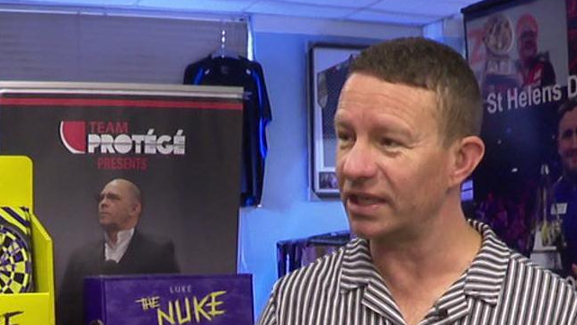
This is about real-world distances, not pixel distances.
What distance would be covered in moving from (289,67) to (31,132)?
6106 millimetres

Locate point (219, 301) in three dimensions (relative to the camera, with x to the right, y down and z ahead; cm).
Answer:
(-19, 38, 298)

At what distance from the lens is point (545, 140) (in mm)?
2845

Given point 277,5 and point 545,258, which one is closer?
point 545,258

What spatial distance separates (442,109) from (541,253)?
4.71 feet

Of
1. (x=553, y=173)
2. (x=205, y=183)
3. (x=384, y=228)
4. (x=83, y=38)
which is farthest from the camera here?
(x=83, y=38)

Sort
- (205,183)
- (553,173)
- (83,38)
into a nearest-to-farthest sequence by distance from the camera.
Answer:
(553,173), (205,183), (83,38)

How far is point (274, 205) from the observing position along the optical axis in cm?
913

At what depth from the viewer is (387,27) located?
9710 mm

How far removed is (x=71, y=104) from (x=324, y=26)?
6.27 metres

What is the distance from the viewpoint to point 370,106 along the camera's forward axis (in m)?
1.53

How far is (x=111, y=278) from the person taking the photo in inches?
113

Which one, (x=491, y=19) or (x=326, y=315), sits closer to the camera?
(x=326, y=315)

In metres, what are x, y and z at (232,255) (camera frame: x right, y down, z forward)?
(-0.17, 0.28, 3.38)

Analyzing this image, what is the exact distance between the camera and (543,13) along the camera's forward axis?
289 centimetres

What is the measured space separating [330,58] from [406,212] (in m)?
7.83

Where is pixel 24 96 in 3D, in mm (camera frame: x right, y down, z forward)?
(-770, -191, 3214)

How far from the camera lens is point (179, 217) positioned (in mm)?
3328

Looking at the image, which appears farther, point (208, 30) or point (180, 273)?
point (208, 30)

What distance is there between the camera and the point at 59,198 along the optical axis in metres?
3.23

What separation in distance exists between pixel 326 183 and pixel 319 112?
601 mm

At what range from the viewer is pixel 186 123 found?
11.0 ft

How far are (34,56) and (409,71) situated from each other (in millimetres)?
7241
